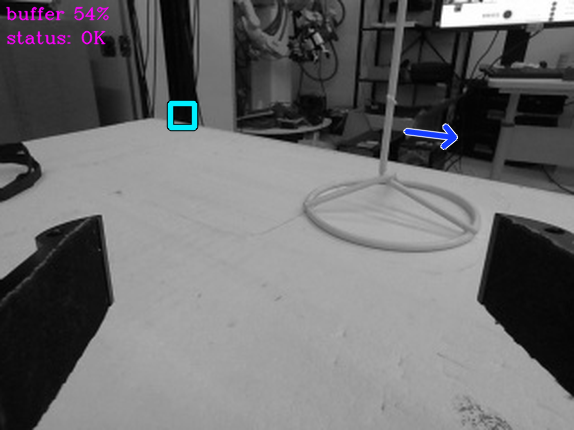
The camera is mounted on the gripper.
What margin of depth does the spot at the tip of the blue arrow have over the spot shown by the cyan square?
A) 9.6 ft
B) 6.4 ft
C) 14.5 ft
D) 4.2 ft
D

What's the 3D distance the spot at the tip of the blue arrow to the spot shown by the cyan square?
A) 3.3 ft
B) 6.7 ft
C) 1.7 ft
B

